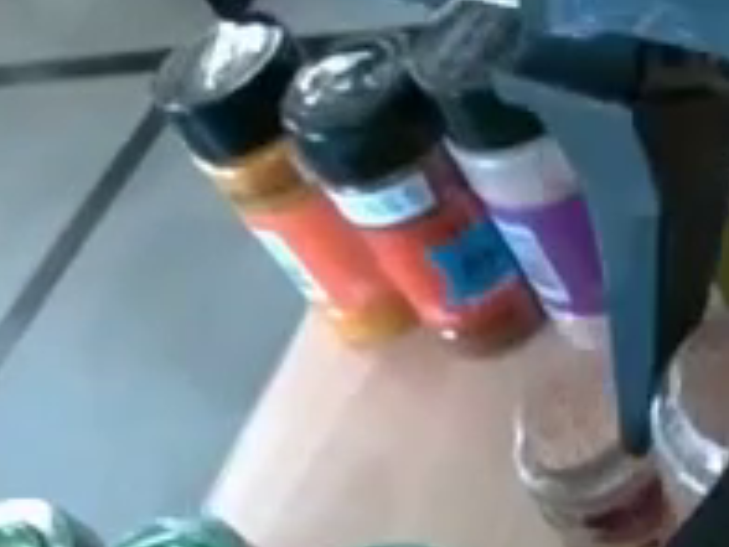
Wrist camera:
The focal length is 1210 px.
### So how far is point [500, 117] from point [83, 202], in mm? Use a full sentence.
Between point [500, 117] and point [83, 202], the distance is 2084 mm.

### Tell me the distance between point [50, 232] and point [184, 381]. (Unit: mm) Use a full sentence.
Point [50, 232] and point [184, 381] sit about 580 mm from each other.

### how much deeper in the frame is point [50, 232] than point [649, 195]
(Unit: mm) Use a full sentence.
Along the viewing axis, point [50, 232] lies beyond point [649, 195] by 2111 mm.

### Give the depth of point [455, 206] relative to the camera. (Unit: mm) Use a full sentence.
The depth of point [455, 206] is 351 mm.

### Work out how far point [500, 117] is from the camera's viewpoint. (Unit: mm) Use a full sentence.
In camera coordinates, point [500, 117] has a depth of 309 mm.

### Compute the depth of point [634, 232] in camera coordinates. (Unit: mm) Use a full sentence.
Point [634, 232] is at a depth of 206 mm.

